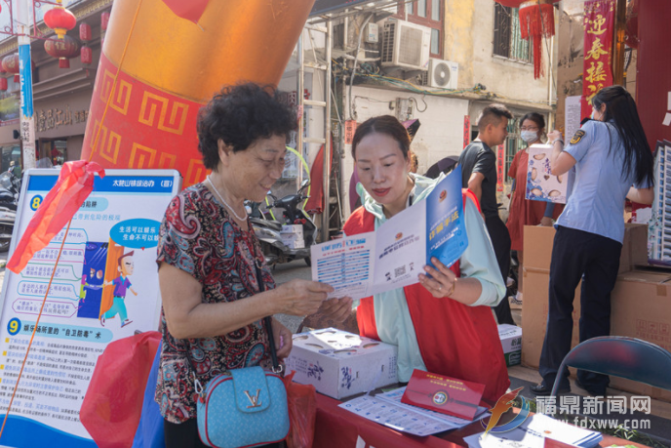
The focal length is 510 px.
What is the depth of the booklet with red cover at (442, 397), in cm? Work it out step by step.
Opposite edges: (407, 384), (479, 403)
Physical span ≈ 21.3 cm
Span in the image = √((479 − 407)² + (403 − 384)²) = 74 px
Depth = focal length × physical span / span in the image = 510 × 21.3 / 74 = 146.8 cm
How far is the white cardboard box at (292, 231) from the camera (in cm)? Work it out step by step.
Opposite edges: (281, 227), (303, 231)
Physical span ≈ 31.9 cm
Span in the image = √((303 − 281)² + (231 − 227)²) = 22 px
Depth = focal length × physical span / span in the image = 510 × 31.9 / 22 = 739.5 cm
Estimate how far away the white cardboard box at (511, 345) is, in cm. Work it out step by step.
Opposite edges: (508, 324), (515, 365)
Physical span ≈ 27.9 cm
Span in the image = √((515 − 508)² + (365 − 324)²) = 42 px
Depth = focal length × physical span / span in the image = 510 × 27.9 / 42 = 338.8 cm
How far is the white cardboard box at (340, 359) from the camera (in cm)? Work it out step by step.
Opposite edges: (291, 351), (397, 382)
Physical span ≈ 35.7 cm
Span in the image = √((397 − 291)² + (382 − 351)²) = 110 px
Depth = focal length × physical span / span in the image = 510 × 35.7 / 110 = 165.5 cm
